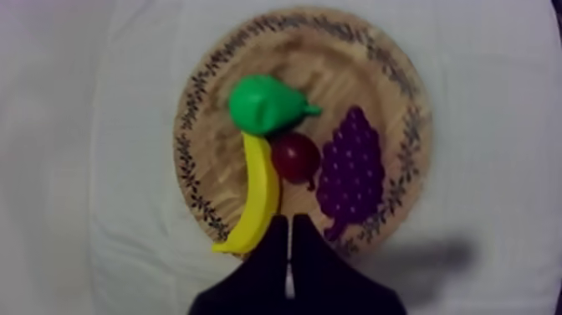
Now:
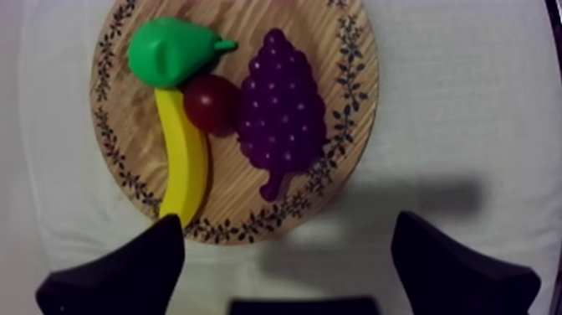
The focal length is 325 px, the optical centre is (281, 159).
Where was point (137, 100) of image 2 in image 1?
[221, 137]
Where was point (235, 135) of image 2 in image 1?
[306, 184]
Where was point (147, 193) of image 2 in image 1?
[215, 217]
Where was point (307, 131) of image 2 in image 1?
[370, 193]
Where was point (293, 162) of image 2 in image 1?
[356, 215]
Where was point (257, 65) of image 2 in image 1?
[340, 135]
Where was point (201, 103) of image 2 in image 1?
[287, 155]
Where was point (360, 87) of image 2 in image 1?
[415, 164]
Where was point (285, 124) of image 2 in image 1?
[356, 185]
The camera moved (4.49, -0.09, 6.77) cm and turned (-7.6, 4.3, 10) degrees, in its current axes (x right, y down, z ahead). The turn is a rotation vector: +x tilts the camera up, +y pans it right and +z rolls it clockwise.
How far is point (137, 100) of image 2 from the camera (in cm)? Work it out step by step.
In image 1: (221, 137)
Lens distortion: too large to triangulate
Depth by eye ≈ 33.6 cm
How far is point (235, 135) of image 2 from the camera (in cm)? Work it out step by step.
In image 1: (306, 184)
Lens distortion: small
Corrected for the turn = (306, 184) rotated by (7.6, -4.3, -10) degrees = (282, 138)
Shift in x = 282 - 235 = 47 px
Pixels from centre = 282 - 281 = 1 px
Depth = (focal length * move right - pixels from centre * move ahead) / shift = (325 * 4.49 - 1 * 6.77) / 47 = (1459.25 - 6.77) / 47 = 1452.48 / 47 = 30.9 cm
